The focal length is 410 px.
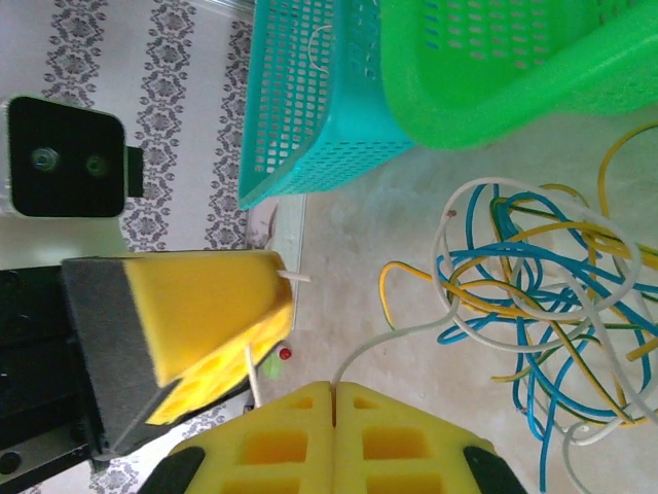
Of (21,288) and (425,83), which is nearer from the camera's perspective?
(21,288)

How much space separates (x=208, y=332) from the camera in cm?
10.3

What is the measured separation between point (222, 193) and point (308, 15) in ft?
1.117

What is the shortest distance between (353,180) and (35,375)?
0.350 meters

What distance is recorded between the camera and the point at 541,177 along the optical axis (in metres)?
0.220

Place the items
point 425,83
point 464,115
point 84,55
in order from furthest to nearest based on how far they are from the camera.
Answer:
point 84,55
point 425,83
point 464,115

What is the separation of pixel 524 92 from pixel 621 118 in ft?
0.337

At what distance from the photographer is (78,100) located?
0.633 m

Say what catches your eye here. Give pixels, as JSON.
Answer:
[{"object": "cream strand", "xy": [396, 331]}]

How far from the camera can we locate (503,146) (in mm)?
247

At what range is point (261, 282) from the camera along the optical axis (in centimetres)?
10.8

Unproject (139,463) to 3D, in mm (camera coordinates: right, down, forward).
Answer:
(-308, 344, 649)

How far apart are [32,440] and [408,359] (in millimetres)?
244

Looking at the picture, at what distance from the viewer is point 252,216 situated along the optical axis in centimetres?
66.4

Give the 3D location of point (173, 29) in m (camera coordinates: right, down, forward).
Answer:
(-0.269, -0.383, 0.691)

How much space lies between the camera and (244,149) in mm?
460

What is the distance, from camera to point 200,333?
4.02 inches

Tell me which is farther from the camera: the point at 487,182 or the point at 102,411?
the point at 487,182
